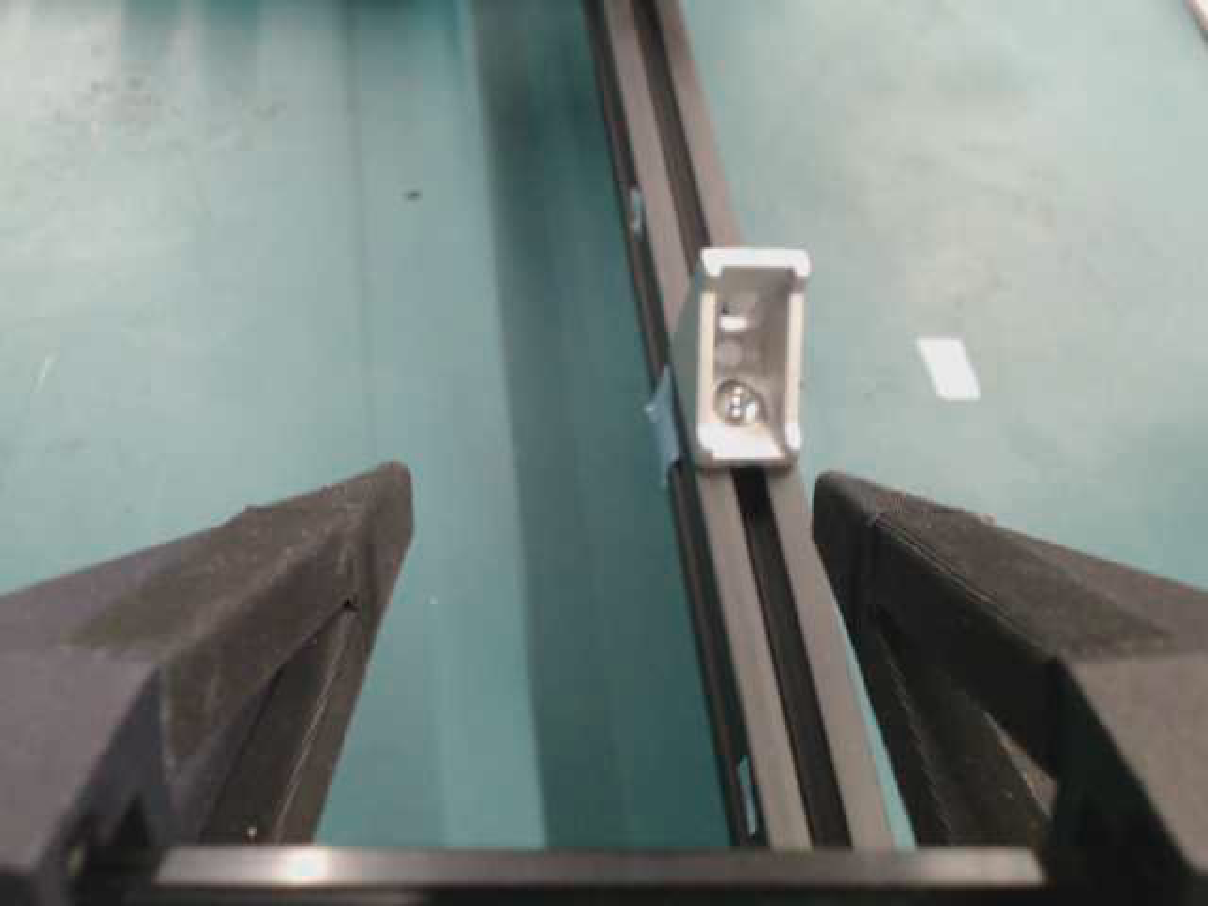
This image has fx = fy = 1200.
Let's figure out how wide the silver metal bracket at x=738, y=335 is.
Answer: Around 0.023 metres.
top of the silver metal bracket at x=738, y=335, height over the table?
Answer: Around 0.062 metres.
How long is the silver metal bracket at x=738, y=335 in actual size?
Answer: Around 0.037 metres.
